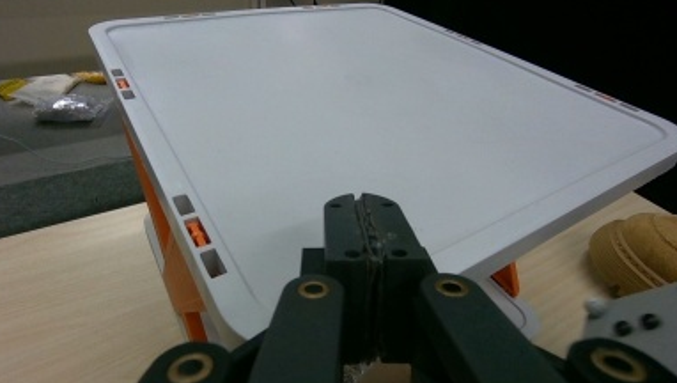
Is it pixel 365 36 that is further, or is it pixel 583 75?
pixel 583 75

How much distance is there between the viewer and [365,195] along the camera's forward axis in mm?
101

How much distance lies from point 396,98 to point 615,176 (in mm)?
102

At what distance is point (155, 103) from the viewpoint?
16.9 centimetres

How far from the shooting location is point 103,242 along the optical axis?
32.0cm

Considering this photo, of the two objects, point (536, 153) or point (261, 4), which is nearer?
point (536, 153)

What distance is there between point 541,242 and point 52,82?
2.313 meters

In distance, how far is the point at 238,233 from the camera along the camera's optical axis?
0.373 feet

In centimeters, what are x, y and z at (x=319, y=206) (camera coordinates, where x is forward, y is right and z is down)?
(11.5, -0.6, 0.5)

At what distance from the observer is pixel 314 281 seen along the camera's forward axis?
0.071 metres

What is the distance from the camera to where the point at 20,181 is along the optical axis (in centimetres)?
129.1

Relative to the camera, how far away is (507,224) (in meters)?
0.122

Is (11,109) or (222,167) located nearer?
(222,167)

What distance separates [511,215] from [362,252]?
0.251 feet

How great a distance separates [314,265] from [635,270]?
33.9 cm

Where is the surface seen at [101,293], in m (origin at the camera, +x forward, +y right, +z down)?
(0.282, -0.179, 0.077)

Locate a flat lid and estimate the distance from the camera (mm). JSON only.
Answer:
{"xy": [351, 101], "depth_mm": 193}

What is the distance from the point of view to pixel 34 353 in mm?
241
